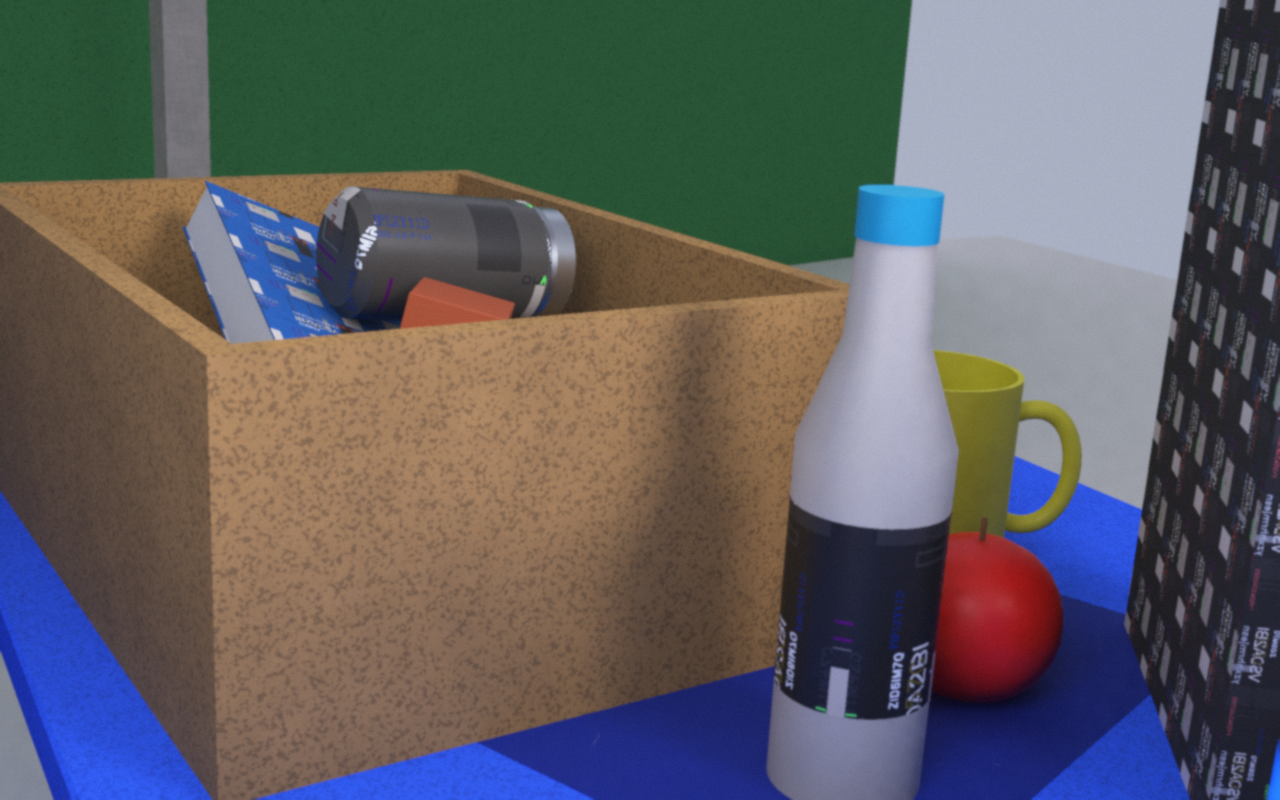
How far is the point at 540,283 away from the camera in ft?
2.536

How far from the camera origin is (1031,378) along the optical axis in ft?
14.244

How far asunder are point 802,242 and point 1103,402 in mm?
1949

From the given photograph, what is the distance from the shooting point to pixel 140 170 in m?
3.999

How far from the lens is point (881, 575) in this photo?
54.1cm

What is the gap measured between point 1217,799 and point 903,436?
185 mm

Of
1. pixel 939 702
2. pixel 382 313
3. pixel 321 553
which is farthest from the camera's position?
pixel 382 313

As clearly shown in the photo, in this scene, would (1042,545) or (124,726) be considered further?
(1042,545)

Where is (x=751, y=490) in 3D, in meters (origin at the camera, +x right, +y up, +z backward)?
(0.048, -0.039, -0.652)

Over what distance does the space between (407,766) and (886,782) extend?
18.4 centimetres

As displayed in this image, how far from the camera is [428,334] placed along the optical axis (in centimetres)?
54.7

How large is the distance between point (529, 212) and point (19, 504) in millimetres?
315

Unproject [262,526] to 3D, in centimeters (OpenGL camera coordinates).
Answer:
(-13.2, -4.4, -52.9)

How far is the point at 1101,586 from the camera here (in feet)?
2.631

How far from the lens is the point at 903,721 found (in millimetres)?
562

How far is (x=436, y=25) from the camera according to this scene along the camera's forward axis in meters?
4.509

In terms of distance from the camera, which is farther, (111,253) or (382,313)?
(111,253)

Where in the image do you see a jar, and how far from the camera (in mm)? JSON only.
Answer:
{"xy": [443, 248], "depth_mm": 738}
